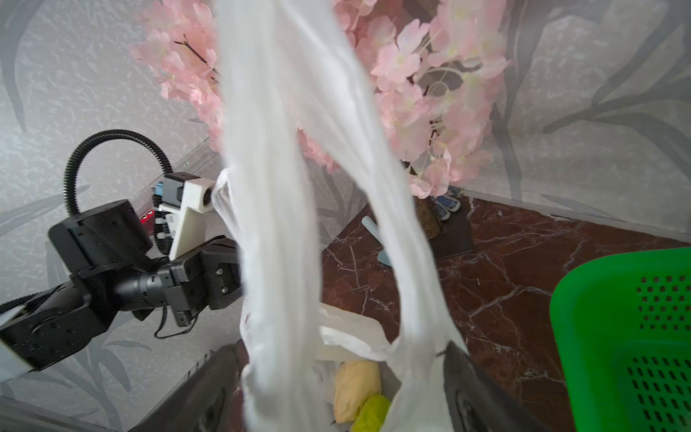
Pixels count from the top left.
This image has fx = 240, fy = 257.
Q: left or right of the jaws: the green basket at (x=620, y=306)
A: right
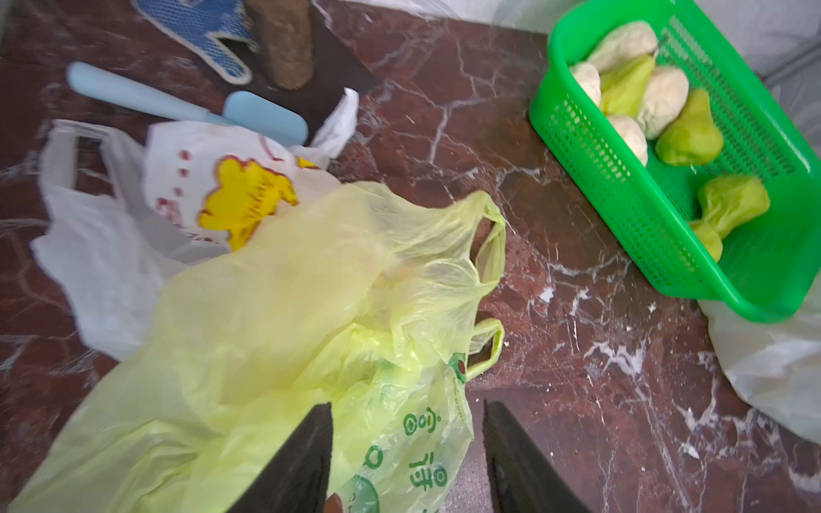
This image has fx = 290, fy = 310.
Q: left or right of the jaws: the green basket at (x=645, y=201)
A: right
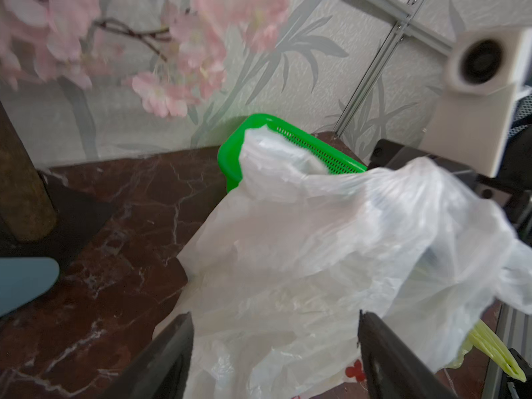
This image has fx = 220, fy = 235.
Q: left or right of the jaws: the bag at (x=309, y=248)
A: right
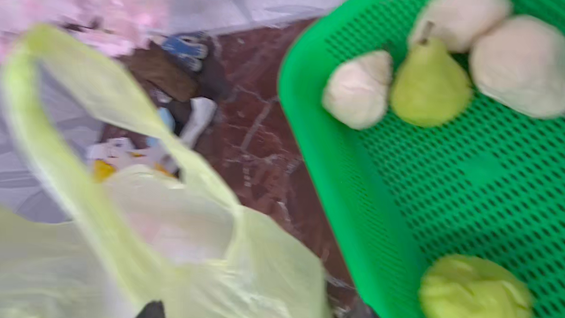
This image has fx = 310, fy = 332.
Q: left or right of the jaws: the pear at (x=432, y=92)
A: right
